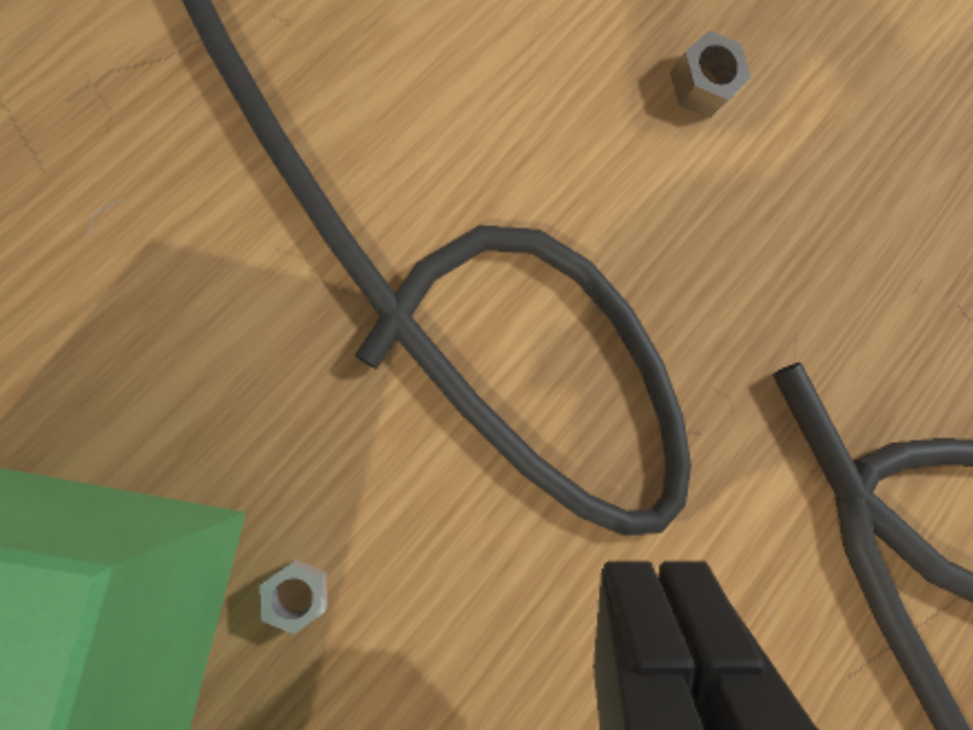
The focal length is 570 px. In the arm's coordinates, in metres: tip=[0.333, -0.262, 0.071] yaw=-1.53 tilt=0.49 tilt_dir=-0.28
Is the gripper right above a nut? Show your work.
Nut: pixel (279, 611)
Spot straight below the gripper: (582, 576)
Gap right in the picture ≈ -0.053 m
Gap up in the picture ≈ -0.003 m
Picture right, in the arm's axes = (cos(yaw), sin(yaw)) = (cos(-1.53), sin(-1.53)) = (0.041, -0.999)
Picture up, in the arm's axes = (-sin(yaw), cos(yaw)) = (0.999, 0.041)
Move = gap right · picture right + gap up · picture up = -0.053 · (0.041, -0.999) + (-0.003) · (0.999, 0.041) = (-0.005, 0.053) m
New position = tip + move = (0.333, -0.262) + (-0.005, 0.053) = (0.328, -0.209) m
Length of the move = √((-0.005)² + 0.053²) = 0.053 m
Lined up (within 0.02 m)? 0.053 ≥ 0.02, so no
